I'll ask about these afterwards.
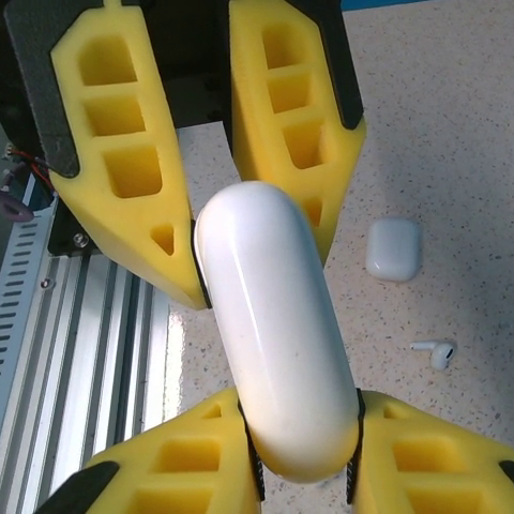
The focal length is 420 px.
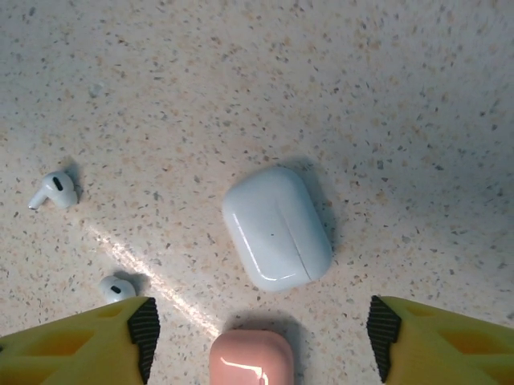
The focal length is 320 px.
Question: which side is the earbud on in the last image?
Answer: Left

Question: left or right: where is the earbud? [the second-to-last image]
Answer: Right

